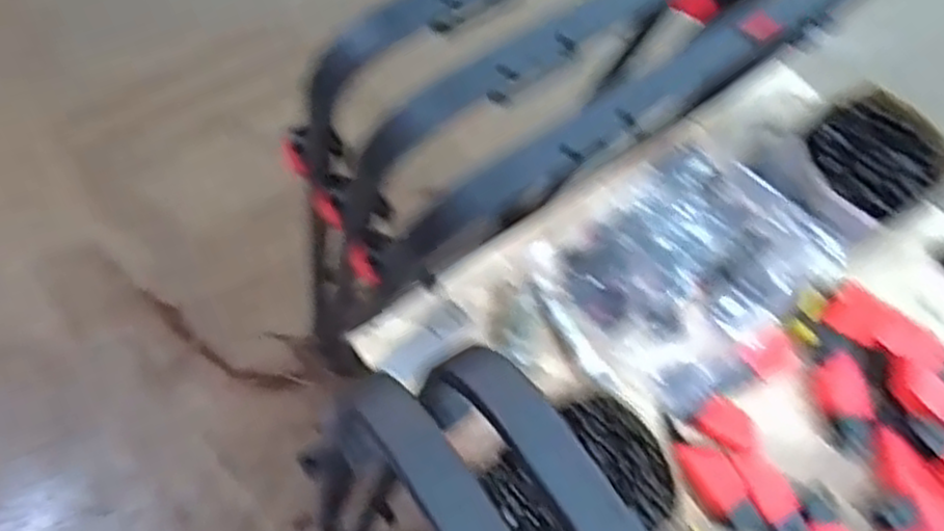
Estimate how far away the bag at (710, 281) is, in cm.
75.3
